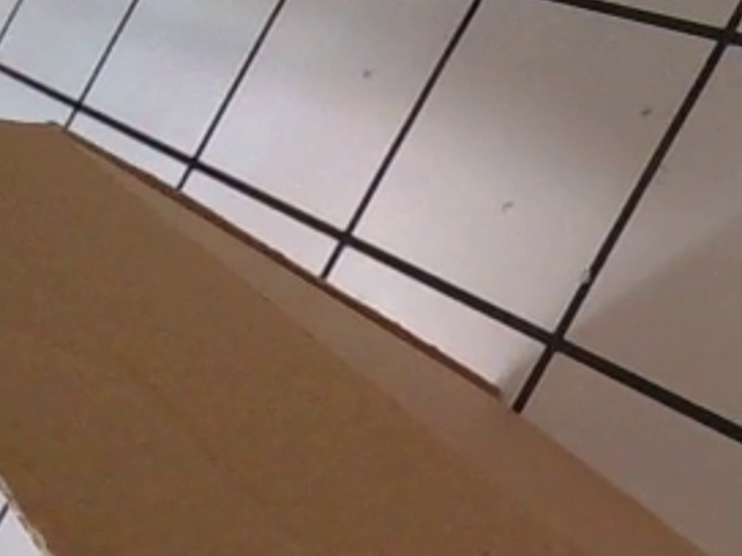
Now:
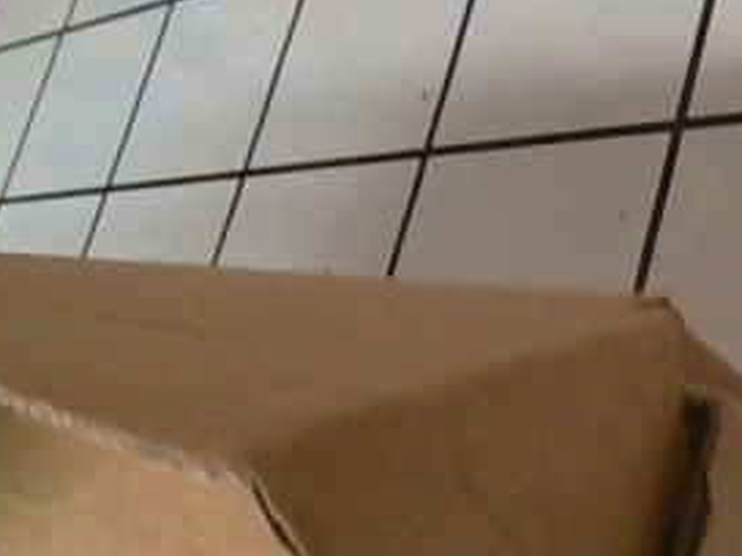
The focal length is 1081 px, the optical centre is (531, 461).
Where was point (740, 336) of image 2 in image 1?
[709, 274]
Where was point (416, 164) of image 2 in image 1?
out of view
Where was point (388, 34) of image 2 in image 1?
out of view
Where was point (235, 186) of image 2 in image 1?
out of view
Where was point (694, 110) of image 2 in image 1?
out of view
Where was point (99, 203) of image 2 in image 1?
out of view
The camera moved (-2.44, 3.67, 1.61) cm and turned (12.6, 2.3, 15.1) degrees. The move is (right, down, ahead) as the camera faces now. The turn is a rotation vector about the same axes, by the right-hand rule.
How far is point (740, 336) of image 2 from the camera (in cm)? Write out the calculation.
In image 1: (709, 274)
Lens distortion: small
With the camera's turn undone = (709, 274) rotated by (-12.6, -2.3, -15.1) degrees = (640, 478)
Disparity in y = 478 - 336 = 142 px
Pixels from centre = 478 - 461 = 17 px
Depth = (focal length × move down - pixels from centre × move ahead) / disparity = (1081 × 3.67 - 17 × 1.61) / 142 = (3967.27 - 27.37) / 142 = 3939.9 / 142 = 27.7 cm
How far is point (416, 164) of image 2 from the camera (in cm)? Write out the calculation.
In image 1: out of view, so can't triangulate
Depth by eye ≈ 37.4 cm
